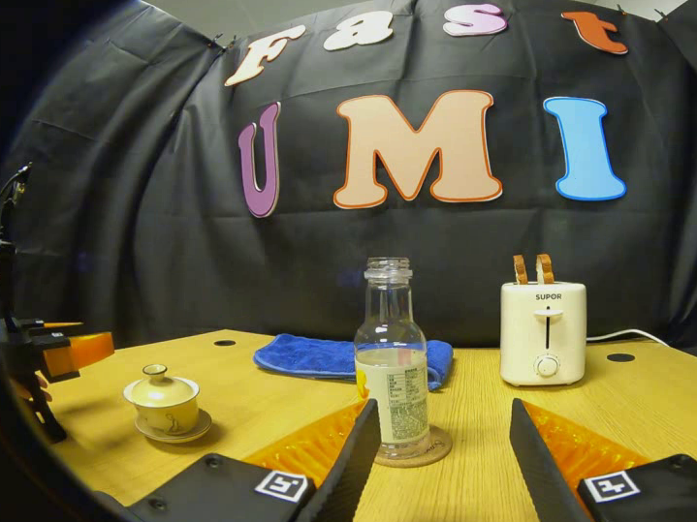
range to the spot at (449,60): 23.7 inches
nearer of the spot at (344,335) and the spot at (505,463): the spot at (505,463)
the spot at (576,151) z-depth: 18.9 inches
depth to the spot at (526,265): 21.0 inches
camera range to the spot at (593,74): 17.6 inches
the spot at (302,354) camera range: 21.0 inches
